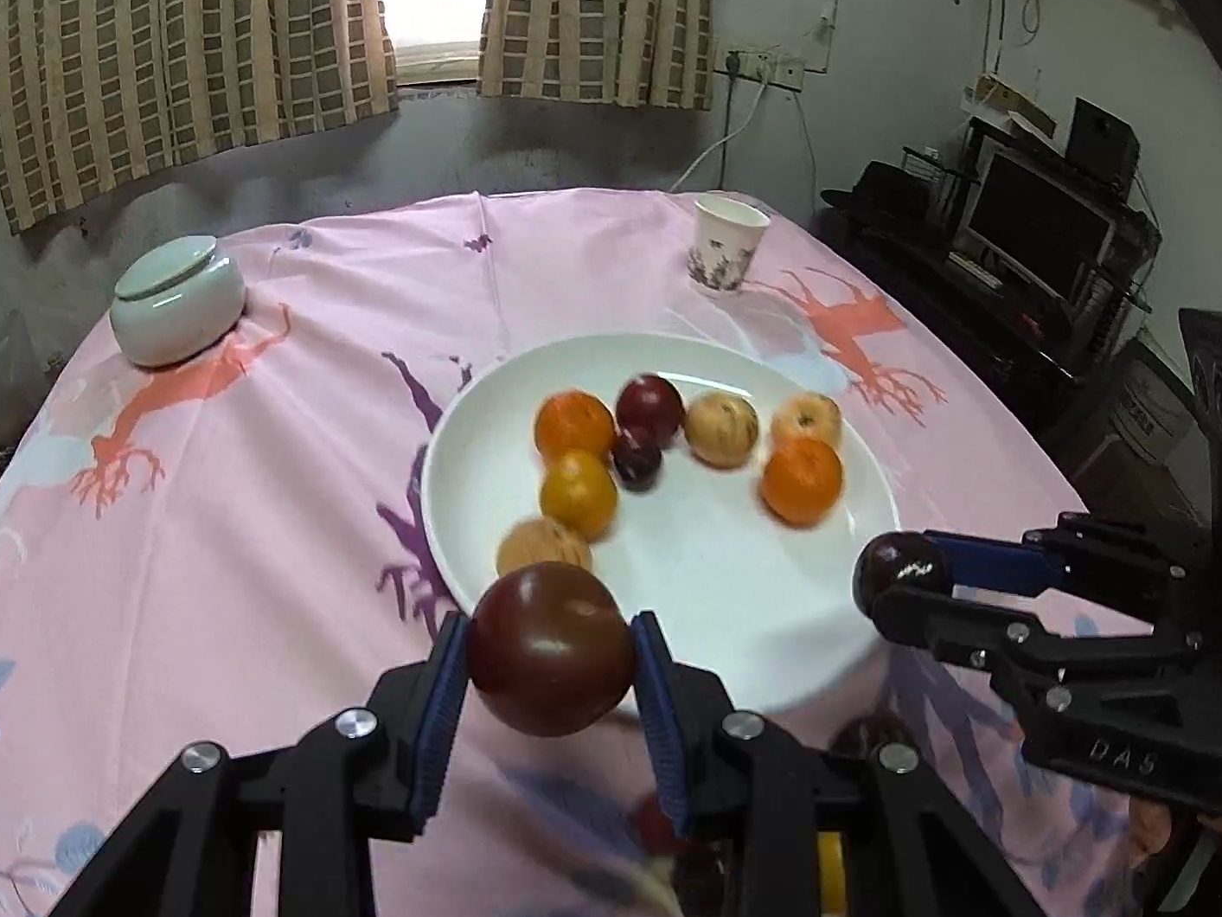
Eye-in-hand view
**Question:** what is distance of the patterned paper cup at <726, 243> to the camera
(in mm) A rough figure will do. Return JSON.
**Answer:** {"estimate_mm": 407}

**Question:** Wider than 20 millimetres? I mean the dark red plum at <553, 663>. Return JSON.
**Answer:** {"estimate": true}

**Question:** Depth of the white plate at <721, 580> from the viewer? (in mm) A rough figure will do. Return JSON.
**Answer:** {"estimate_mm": 251}

**Question:** the depth at the pale green lidded jar at <176, 299>? (in mm) A rough figure will do. Return JSON.
**Answer:** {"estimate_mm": 343}

